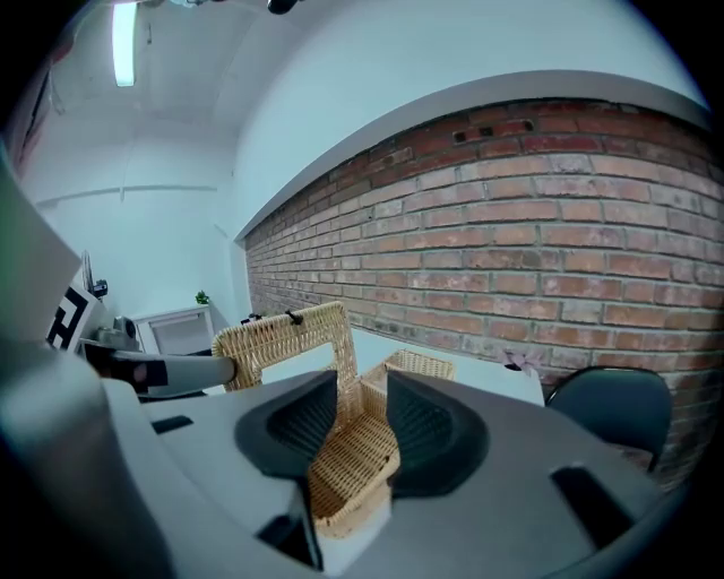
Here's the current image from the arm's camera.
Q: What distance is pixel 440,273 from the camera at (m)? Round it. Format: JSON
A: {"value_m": 0.44}
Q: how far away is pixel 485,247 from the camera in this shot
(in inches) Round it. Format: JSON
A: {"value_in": 14}
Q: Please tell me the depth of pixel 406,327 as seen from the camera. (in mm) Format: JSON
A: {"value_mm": 532}
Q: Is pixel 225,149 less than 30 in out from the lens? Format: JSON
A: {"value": false}
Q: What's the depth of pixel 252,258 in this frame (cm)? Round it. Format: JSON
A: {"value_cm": 160}
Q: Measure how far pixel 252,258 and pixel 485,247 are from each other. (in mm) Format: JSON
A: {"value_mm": 1918}
